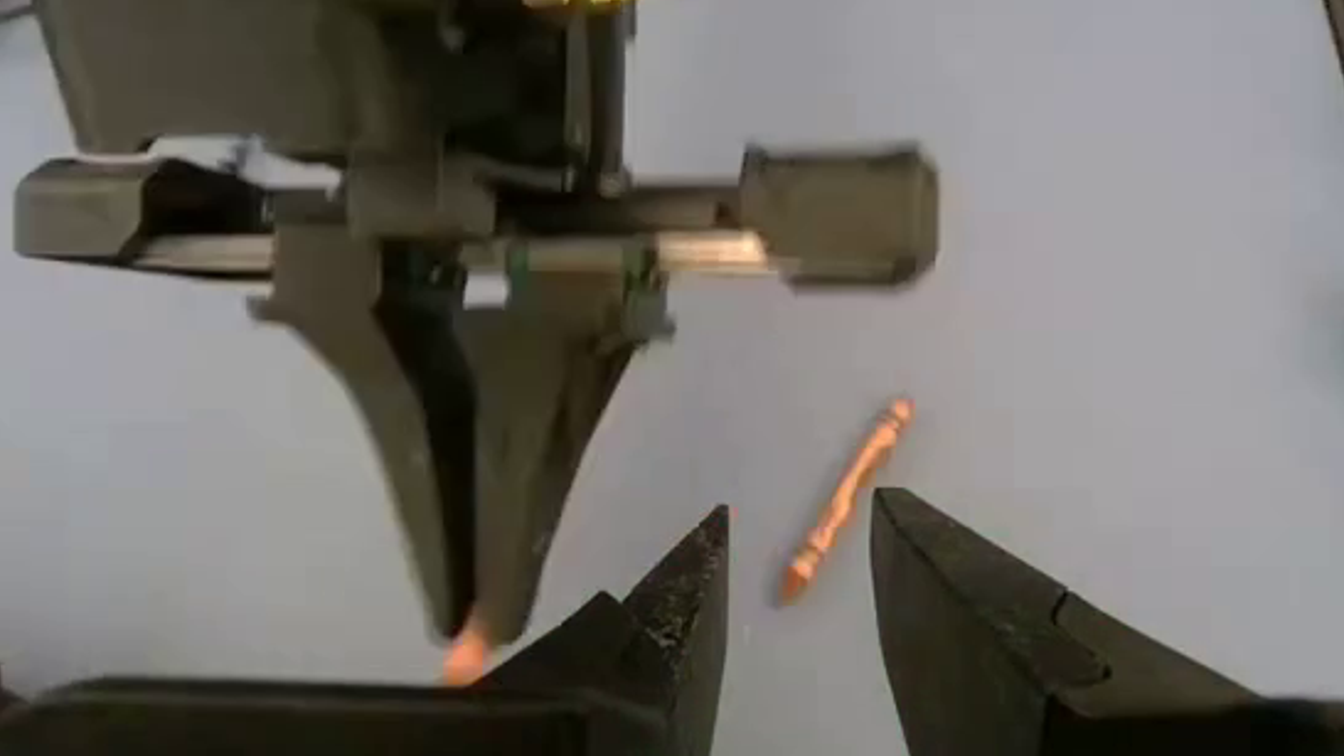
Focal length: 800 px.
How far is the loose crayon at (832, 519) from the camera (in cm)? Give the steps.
True span ≈ 9.0 cm
Opposite edges: (782, 602), (907, 399)
Span in pixels = √((907 - 782)² + (602 - 399)²) = 238 px
Depth = focal length · true span / span in pixels = 800 · 9.0 / 238 = 30.3 cm
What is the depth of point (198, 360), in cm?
33.0
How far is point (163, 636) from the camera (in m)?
0.277
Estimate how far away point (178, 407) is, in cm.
32.0
